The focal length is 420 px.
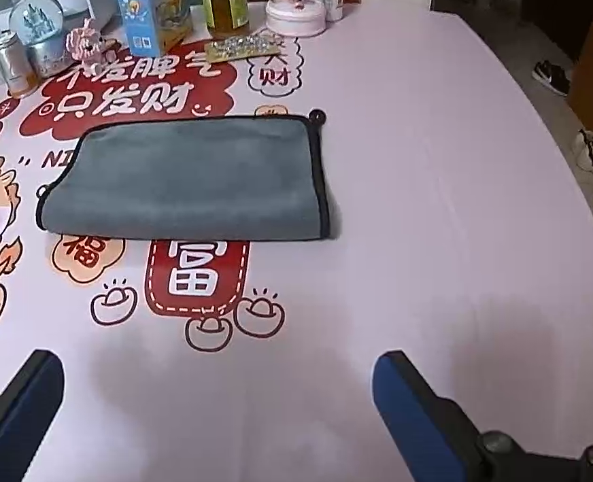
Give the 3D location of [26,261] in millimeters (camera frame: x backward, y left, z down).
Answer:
(-372, 282, 23)

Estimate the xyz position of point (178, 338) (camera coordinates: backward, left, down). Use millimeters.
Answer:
(-335, 98, 84)

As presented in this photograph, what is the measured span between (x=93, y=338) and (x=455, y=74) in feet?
2.068

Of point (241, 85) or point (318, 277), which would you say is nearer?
point (318, 277)

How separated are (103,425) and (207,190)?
0.813 ft

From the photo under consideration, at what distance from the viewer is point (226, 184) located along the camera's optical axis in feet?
1.386

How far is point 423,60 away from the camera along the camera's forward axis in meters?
0.626

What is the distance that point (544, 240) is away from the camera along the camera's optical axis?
41.1 cm

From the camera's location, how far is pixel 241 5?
0.604 metres

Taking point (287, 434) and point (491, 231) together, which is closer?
point (287, 434)

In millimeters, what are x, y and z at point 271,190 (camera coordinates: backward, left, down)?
(-415, 24, -50)

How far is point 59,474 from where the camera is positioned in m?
0.254

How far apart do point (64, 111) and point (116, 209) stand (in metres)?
0.272

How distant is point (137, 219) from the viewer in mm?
384

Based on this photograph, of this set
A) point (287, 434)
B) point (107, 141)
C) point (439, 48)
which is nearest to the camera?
point (287, 434)

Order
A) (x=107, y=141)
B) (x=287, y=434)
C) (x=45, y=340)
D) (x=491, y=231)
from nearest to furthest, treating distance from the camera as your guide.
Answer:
1. (x=287, y=434)
2. (x=45, y=340)
3. (x=491, y=231)
4. (x=107, y=141)

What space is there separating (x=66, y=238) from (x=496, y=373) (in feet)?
1.453

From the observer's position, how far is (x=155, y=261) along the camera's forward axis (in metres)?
0.380

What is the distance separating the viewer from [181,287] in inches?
14.35

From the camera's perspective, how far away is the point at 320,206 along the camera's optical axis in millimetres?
390

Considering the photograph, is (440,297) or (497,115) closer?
(440,297)

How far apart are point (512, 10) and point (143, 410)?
367.0 cm

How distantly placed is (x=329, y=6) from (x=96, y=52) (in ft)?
1.368
